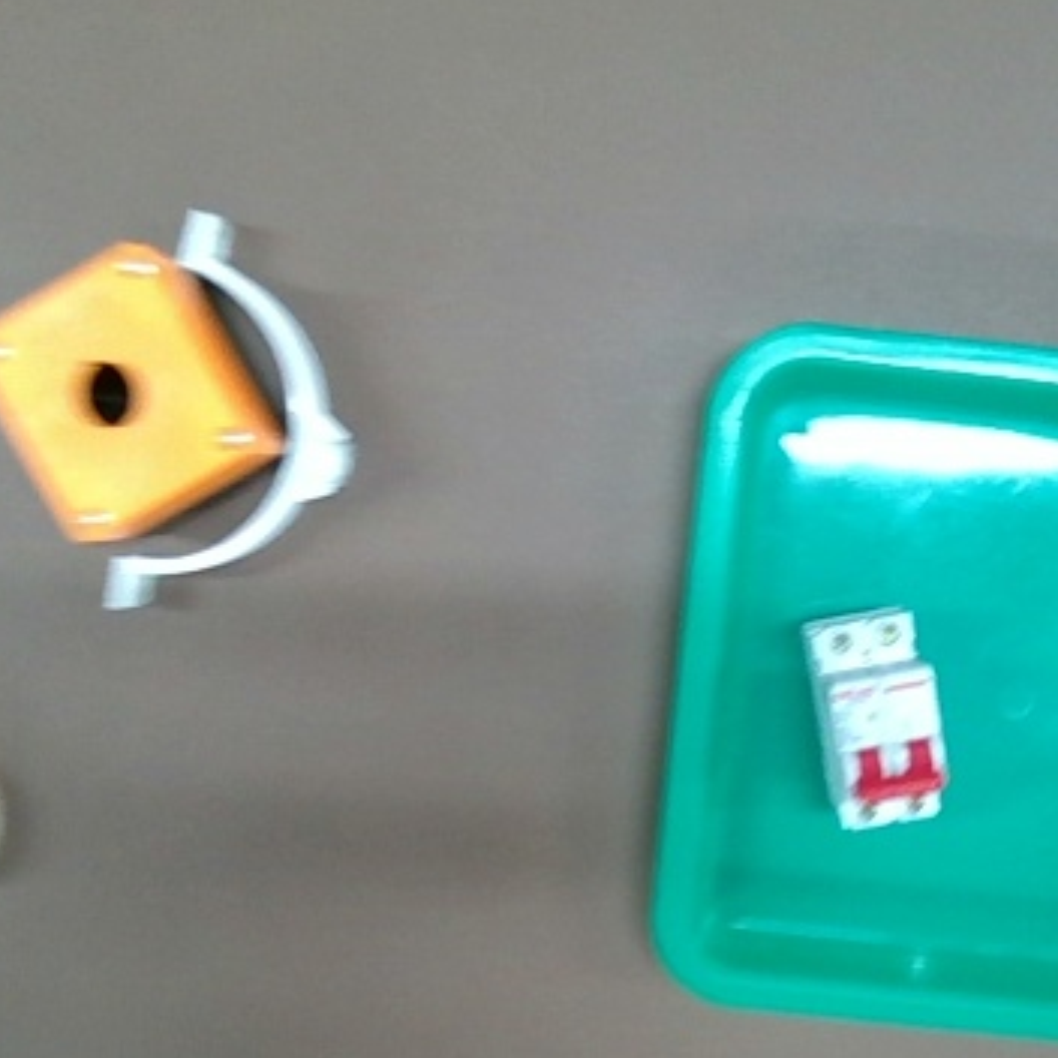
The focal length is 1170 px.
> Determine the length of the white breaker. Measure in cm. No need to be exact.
8
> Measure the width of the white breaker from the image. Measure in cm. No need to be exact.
4
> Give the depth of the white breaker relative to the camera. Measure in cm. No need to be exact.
41
